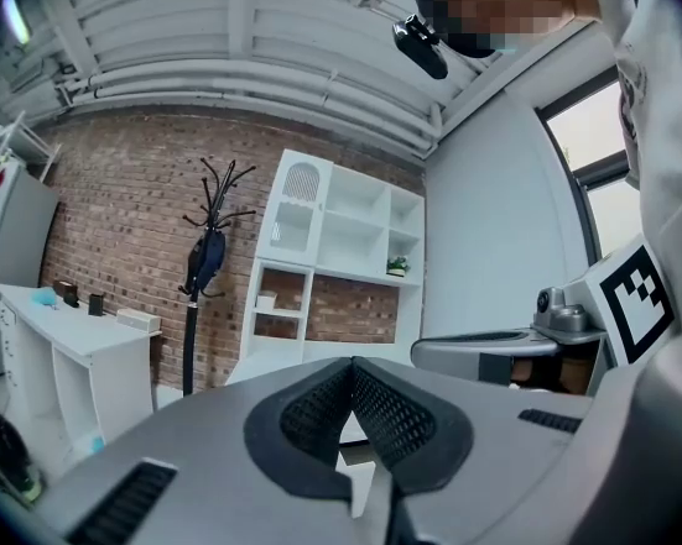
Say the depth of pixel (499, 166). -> 958 mm
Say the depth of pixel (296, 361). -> 911 mm
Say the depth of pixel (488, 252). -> 1047 mm
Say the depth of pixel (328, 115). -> 1303 mm
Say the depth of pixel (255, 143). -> 1258 mm
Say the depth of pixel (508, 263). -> 907 mm
